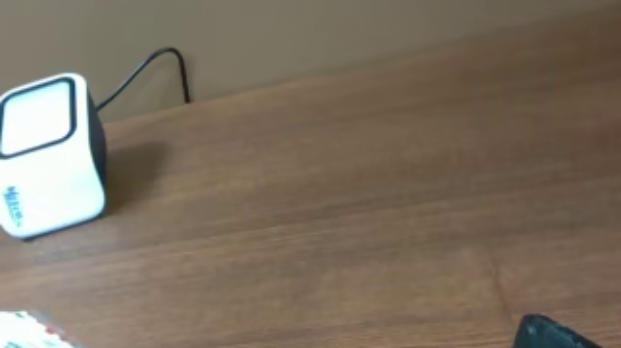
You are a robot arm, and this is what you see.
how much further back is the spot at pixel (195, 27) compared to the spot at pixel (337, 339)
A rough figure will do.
Just about 250mm.
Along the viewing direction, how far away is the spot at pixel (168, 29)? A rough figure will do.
Somewhere near 589mm.
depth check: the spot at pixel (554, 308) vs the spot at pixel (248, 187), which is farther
The spot at pixel (248, 187) is farther.
